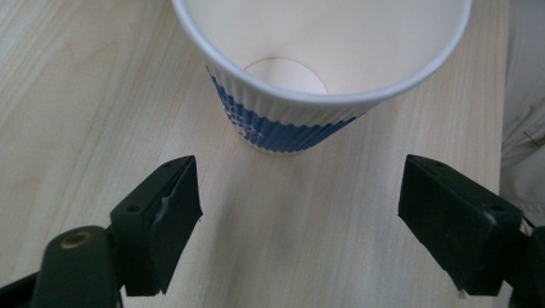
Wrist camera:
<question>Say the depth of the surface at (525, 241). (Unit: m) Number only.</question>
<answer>0.062</answer>
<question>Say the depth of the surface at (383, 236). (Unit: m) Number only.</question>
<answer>0.147</answer>
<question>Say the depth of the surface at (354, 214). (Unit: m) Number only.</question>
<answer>0.148</answer>
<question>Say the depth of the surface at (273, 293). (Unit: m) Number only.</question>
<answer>0.134</answer>
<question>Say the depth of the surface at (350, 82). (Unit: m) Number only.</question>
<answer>0.133</answer>
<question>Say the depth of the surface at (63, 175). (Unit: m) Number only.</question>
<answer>0.135</answer>
